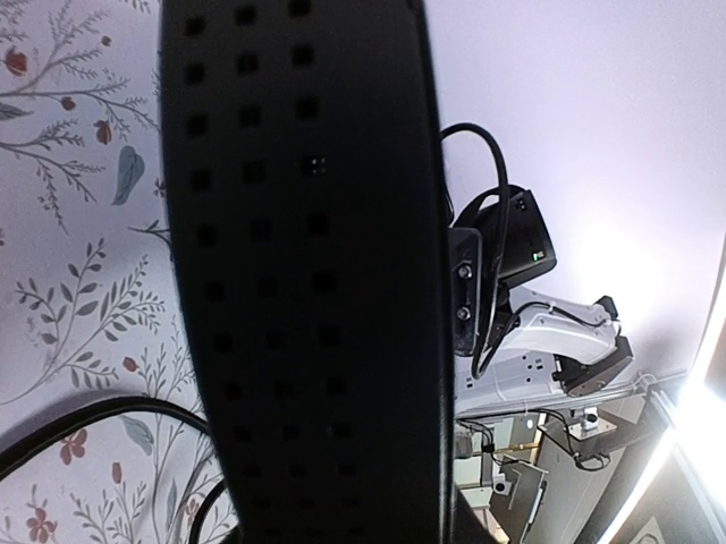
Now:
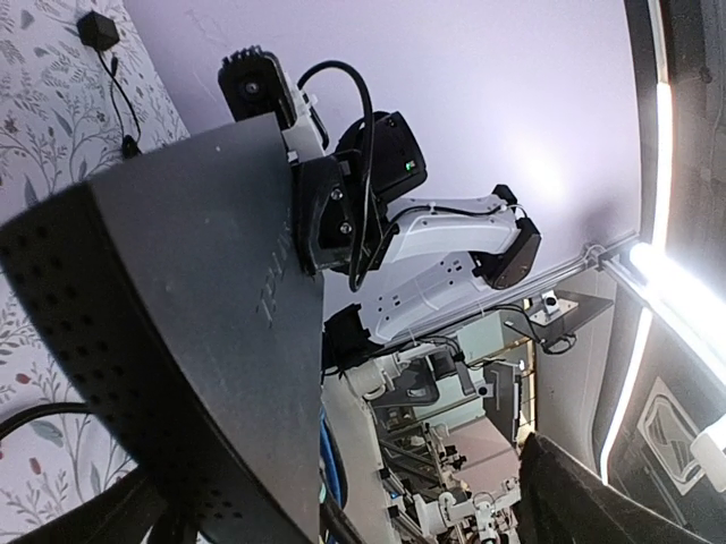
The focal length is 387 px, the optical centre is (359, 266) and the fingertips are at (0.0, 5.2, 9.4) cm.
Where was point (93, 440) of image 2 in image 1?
[181, 453]
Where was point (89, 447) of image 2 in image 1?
[175, 460]
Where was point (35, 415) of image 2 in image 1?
[131, 407]
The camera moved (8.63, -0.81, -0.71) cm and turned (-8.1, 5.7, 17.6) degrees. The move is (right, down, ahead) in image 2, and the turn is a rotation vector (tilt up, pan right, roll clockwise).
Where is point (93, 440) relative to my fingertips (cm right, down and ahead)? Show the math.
Match in image 1: (181, 453)
Lens distortion: too large to triangulate
Depth by eye: about 18.7 cm
Right of the camera: about -16.8 cm
Down from the camera: about 11.0 cm
From the fingertips = (right, down, depth) - fingertips = (-16.8, 11.0, 18.7) - (0.0, 5.2, 9.4) = (-16.8, 5.8, 9.3) cm
Would closing now pinch that exact spot? no
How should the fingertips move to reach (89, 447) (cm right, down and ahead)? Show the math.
Match in image 1: (175, 460)
Lens distortion: too large to triangulate
Depth by eye: about 18.0 cm
Right of the camera: about -16.7 cm
Down from the camera: about 11.2 cm
From the fingertips = (right, down, depth) - fingertips = (-16.7, 11.2, 18.0) - (0.0, 5.2, 9.4) = (-16.7, 6.0, 8.6) cm
Would closing now pinch that exact spot? no
